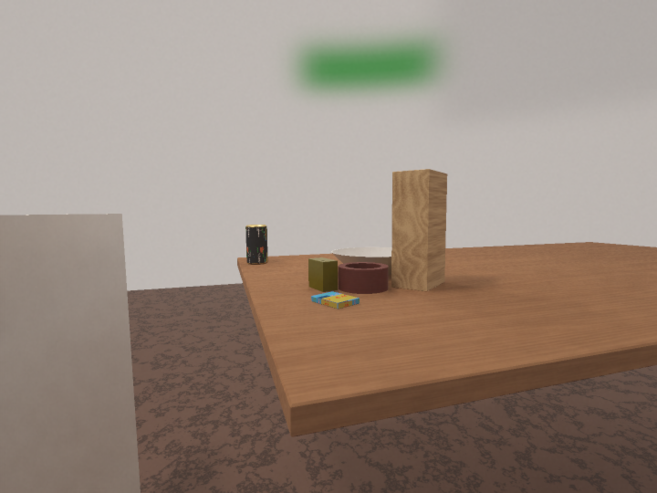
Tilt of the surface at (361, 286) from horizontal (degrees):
90
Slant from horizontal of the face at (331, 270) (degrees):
90
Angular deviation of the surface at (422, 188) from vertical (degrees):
0
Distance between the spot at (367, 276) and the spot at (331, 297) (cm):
9.9
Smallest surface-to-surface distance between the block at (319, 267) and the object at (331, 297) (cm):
4.2
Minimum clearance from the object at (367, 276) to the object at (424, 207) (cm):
0.9
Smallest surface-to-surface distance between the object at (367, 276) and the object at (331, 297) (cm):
4.5
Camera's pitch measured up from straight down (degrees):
84
